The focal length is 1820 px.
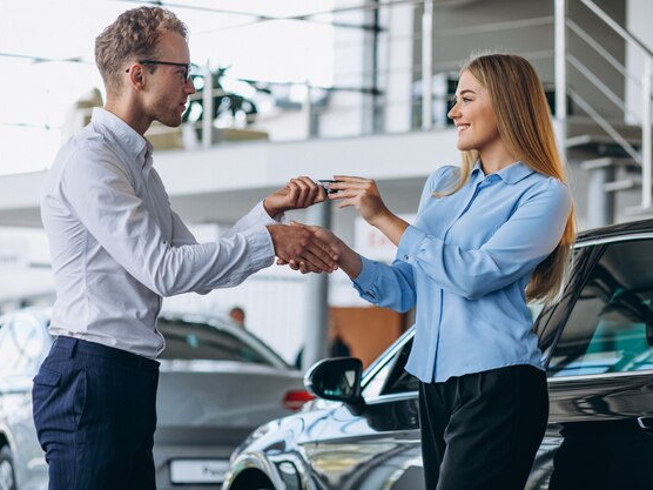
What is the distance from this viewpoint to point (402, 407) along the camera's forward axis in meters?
5.38

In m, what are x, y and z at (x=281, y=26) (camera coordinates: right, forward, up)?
(-0.50, 20.17, 2.42)

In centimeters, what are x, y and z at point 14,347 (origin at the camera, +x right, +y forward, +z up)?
(-187, 1091, -61)

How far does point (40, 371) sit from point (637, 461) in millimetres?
1390

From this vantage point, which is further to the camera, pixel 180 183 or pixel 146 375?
pixel 180 183

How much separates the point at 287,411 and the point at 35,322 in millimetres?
1669

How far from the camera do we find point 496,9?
25115 mm

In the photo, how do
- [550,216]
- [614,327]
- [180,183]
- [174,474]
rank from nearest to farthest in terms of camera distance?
[550,216], [614,327], [174,474], [180,183]

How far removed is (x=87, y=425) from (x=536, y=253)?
1.08 metres

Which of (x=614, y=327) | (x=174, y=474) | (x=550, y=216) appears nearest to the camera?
(x=550, y=216)

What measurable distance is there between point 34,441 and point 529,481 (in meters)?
5.69

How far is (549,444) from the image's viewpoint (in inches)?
173

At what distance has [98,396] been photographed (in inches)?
163

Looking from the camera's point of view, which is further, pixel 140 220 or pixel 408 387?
pixel 408 387

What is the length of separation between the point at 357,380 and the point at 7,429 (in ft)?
16.4

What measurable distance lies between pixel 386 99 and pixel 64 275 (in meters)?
21.6

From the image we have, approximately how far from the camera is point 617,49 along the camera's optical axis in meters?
24.9

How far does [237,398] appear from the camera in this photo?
9.78 metres

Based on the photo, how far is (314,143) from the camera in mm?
15575

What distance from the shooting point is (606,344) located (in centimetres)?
503

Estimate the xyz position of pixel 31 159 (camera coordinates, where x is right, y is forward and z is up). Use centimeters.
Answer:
(-325, 2009, 94)

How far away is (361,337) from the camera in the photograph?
70.0 feet

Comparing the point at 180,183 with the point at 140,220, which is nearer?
the point at 140,220
